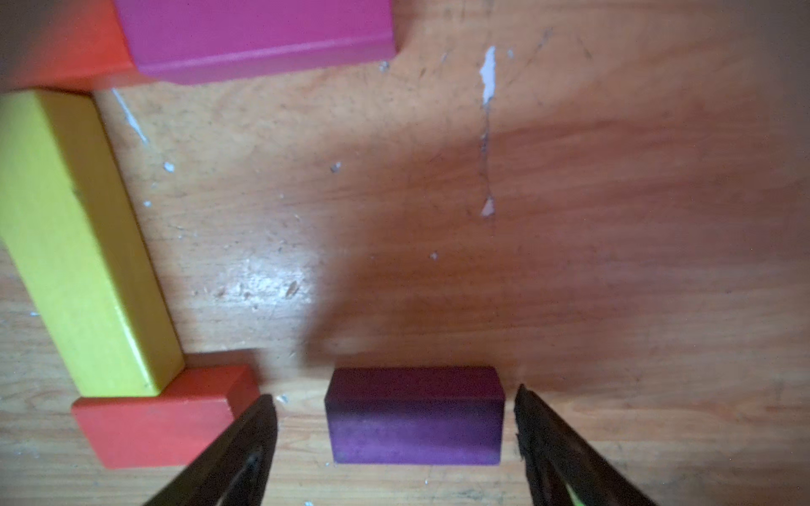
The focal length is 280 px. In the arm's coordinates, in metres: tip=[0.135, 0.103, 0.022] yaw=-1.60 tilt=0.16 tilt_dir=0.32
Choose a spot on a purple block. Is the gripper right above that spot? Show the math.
Purple block: at (414, 421)
Going straight down, the gripper lands at: (398, 409)
Gap right in the picture ~ 0.005 m
Gap up in the picture ~ -0.001 m
Picture right, in the arm's axes = (cos(yaw), sin(yaw)) = (cos(-1.60), sin(-1.60)) = (-0.029, -1.000)
Picture up, in the arm's axes = (-sin(yaw), cos(yaw)) = (1.000, -0.029)
Move = gap right * picture right + gap up * picture up = 0.005 * (-0.029, -1.000) + (-0.001) * (1.000, -0.029) = (-0.001, -0.005) m
Target = tip + move = (0.135, 0.103) + (-0.001, -0.005) = (0.134, 0.098) m
Distance to move = sqrt((-0.001)**2 + (-0.005)**2) = 0.005 m
Lined up (within 0.02 m)? 0.005 < 0.02, so yes
